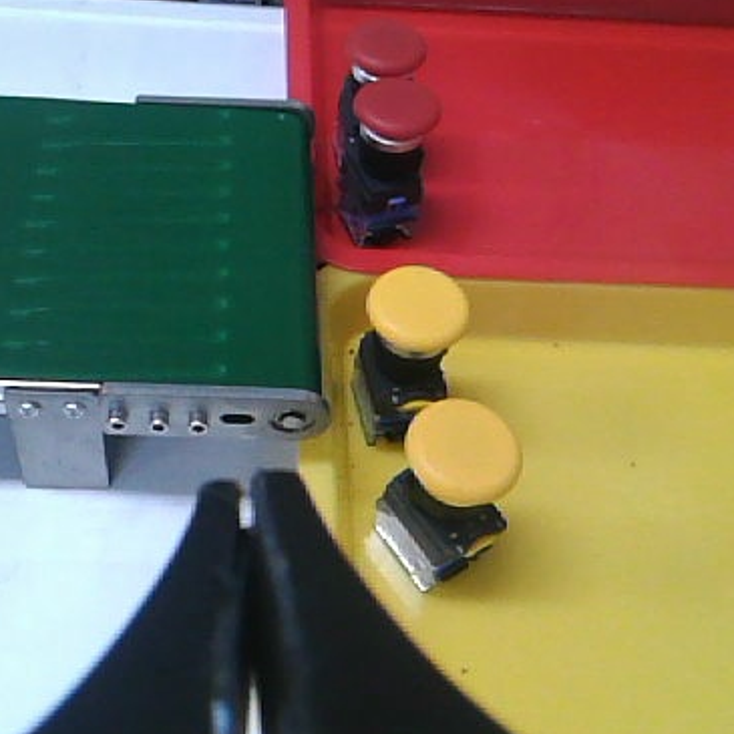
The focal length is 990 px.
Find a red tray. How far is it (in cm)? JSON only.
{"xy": [660, 121], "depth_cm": 54.1}
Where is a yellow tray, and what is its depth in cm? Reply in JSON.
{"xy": [678, 618], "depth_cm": 36.7}
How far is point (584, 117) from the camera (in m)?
0.540
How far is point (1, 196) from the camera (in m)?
0.394
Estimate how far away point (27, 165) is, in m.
0.405
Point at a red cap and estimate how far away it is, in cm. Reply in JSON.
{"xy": [383, 47], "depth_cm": 45.2}
